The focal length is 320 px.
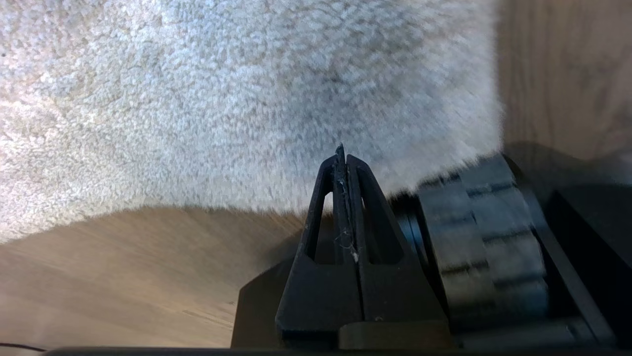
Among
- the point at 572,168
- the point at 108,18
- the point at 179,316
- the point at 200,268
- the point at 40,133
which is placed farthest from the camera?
the point at 179,316

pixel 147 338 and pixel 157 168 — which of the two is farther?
pixel 147 338

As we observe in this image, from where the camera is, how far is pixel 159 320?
1.982 feet

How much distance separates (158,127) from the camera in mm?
218

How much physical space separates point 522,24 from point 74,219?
1.303 feet

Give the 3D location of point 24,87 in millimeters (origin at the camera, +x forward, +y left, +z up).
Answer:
(192, 175, 58)

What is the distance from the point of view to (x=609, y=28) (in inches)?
8.05

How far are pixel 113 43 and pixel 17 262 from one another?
14.47 inches

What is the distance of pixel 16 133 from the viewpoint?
0.716ft

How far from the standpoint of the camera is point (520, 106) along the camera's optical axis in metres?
0.250

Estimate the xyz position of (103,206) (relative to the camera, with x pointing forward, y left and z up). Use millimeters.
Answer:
(288, 192, -21)

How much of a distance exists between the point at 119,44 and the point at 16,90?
7.9cm

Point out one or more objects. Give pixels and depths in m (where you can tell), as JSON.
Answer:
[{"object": "wood-grain floor", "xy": [113, 277], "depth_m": 0.437}, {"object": "pale grey rug", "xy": [237, 99]}]

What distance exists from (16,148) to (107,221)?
0.118m

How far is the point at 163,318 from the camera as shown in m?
0.595

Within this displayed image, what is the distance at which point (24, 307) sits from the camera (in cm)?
50.9

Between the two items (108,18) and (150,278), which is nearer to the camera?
(108,18)

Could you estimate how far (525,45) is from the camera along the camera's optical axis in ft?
0.684
